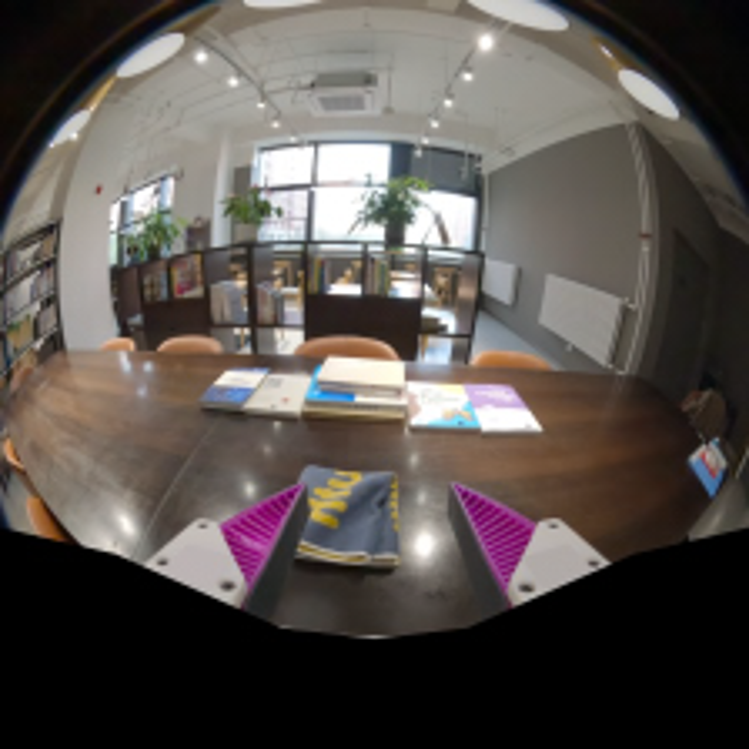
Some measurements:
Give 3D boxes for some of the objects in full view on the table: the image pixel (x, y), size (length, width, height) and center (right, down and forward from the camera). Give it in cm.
- folded dark gray cloth: [352, 519]; [16.4, 15.5, 6.7]; [-4.7, 22.8, 43.0] cm

